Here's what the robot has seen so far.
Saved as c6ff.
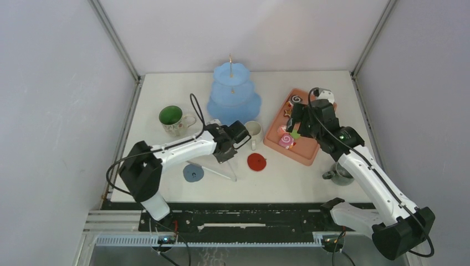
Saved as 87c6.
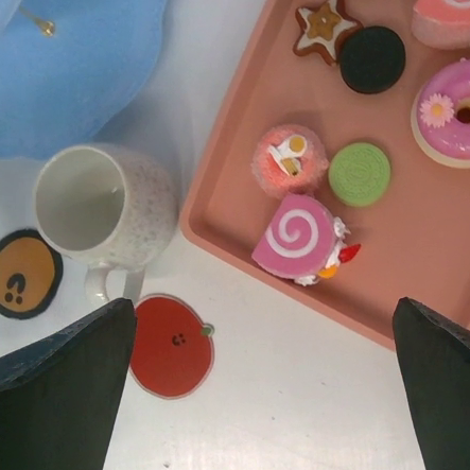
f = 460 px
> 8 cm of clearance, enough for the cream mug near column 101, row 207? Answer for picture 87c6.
no
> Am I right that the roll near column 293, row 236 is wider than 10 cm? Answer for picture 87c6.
no
